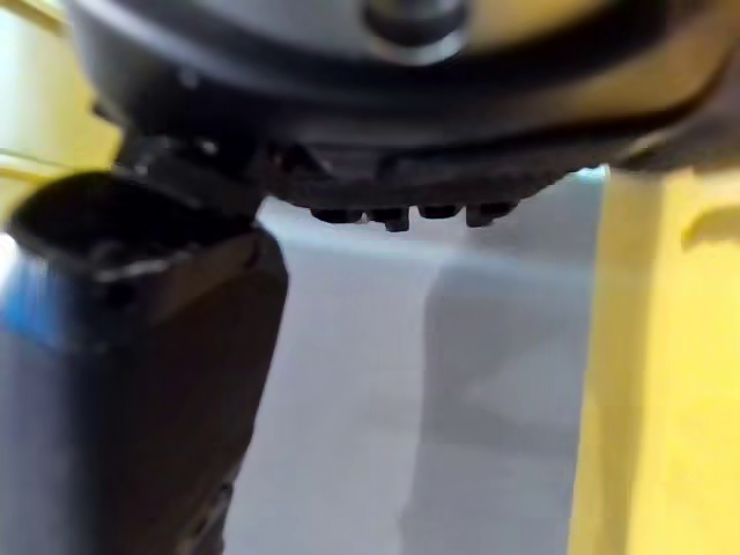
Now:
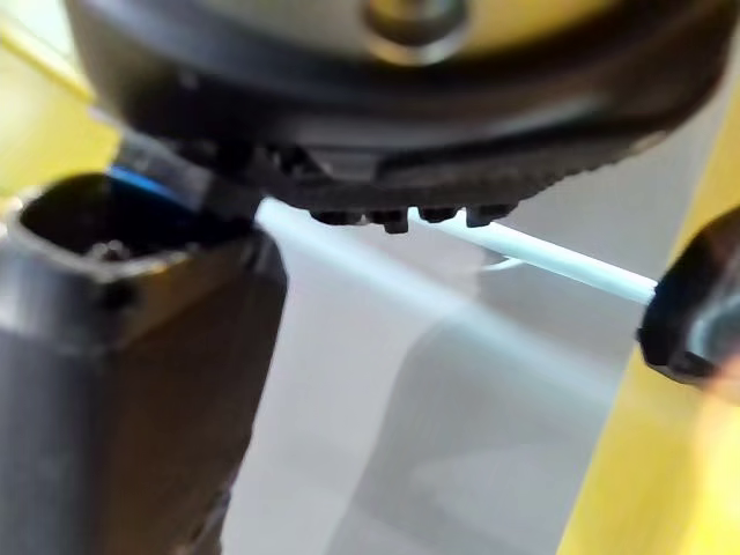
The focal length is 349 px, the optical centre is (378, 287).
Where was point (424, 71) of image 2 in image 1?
on the gripper
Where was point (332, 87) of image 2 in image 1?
on the gripper
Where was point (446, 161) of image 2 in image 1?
on the gripper
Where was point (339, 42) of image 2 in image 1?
moved
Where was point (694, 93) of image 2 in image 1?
on the gripper
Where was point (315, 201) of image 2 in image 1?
on the gripper
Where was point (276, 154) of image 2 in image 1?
on the gripper
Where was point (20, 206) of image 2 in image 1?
on the gripper
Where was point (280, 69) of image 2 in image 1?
on the gripper
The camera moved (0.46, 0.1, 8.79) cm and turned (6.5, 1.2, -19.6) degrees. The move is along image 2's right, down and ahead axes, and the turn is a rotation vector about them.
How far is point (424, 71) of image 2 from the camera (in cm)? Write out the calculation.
Same point in image 1: it moves with the camera, so can't triangulate
Estimated depth: about 4.5 cm
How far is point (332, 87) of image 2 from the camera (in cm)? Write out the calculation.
Same point in image 1: it moves with the camera, so can't triangulate
Estimated depth: about 4.5 cm
